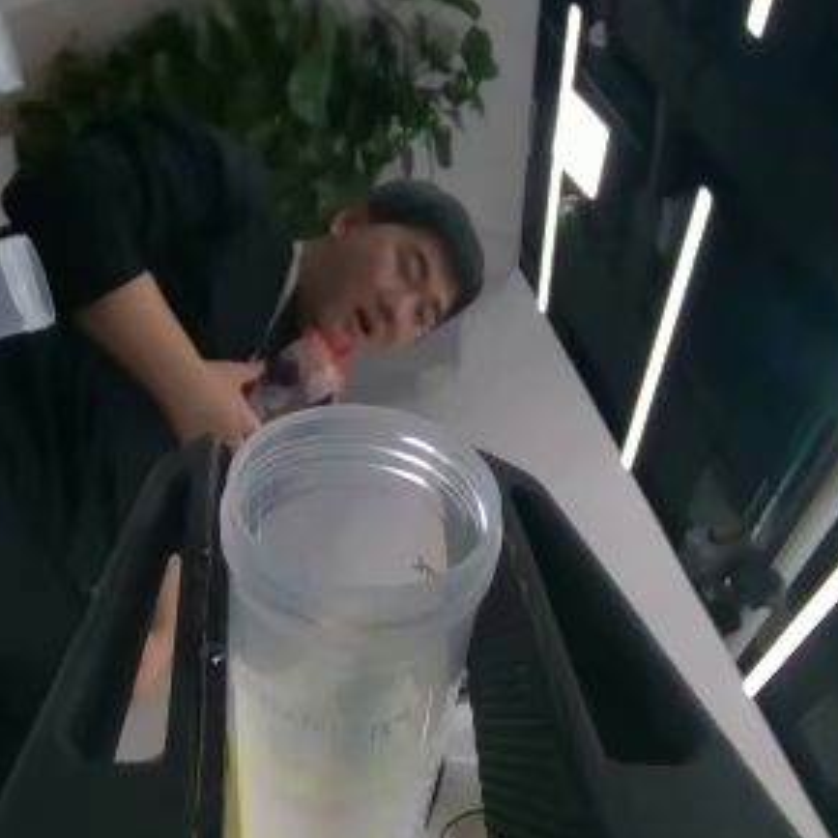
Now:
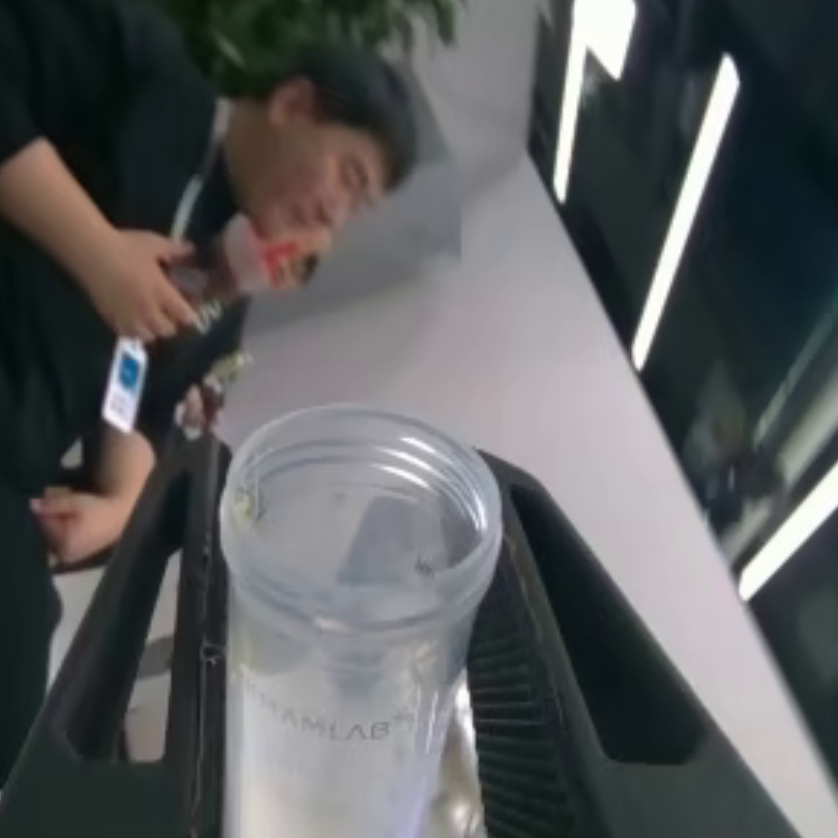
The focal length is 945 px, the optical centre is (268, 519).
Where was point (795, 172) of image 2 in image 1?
[773, 287]
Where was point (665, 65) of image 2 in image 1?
[641, 193]
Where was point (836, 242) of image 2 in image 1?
[817, 352]
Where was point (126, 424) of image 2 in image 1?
hidden
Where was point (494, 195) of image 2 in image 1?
[488, 310]
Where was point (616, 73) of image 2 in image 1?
[591, 194]
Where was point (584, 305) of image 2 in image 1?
[581, 412]
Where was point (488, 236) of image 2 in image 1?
[484, 346]
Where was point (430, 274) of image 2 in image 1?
[429, 382]
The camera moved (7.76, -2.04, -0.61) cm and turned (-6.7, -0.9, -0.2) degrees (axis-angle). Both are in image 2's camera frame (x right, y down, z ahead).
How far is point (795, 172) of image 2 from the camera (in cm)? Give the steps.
Match in image 1: (773, 287)
Lens distortion: small
With the camera's turn undone = (773, 287) rotated by (6.7, 0.9, 0.2) degrees = (812, 165)
Disparity in x = 812 - 795 = 17 px
Pixels from centre = 812 - 268 = 544 px
Depth = (focal length × move right - pixels from centre × move ahead) / disparity = (945 × 7.76 - 544 × (-0.61)) / 17 = (7333.2 - (-331.84)) / 17 = 7665.04 / 17 = 450.9 cm
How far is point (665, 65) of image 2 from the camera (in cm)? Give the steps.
Match in image 1: (641, 193)
Lens distortion: small
With the camera's turn undone = (641, 193) rotated by (6.7, 0.9, 0.2) degrees = (679, 62)
Disparity in x = 679 - 665 = 14 px
Pixels from centre = 679 - 268 = 411 px
Depth = (focal length × move right - pixels from centre × move ahead) / disparity = (945 × 7.76 - 411 × (-0.61)) / 14 = (7333.2 - (-250.71)) / 14 = 7583.91 / 14 = 541.7 cm
